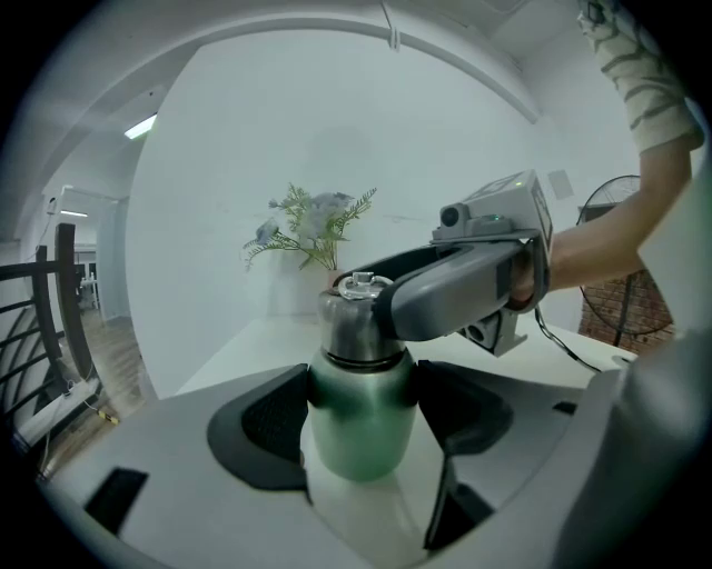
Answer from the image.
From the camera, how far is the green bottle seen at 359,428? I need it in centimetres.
Maybe 8.5 centimetres.
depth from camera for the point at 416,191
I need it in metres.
Close to 0.475 metres.
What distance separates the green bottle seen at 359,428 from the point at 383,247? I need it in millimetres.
I get 446 millimetres.
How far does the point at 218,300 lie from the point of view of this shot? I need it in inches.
Estimated at 15.7 inches.
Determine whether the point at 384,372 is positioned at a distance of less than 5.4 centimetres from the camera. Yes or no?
No
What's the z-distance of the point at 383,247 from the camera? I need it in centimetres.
I'd estimate 47.8 centimetres.
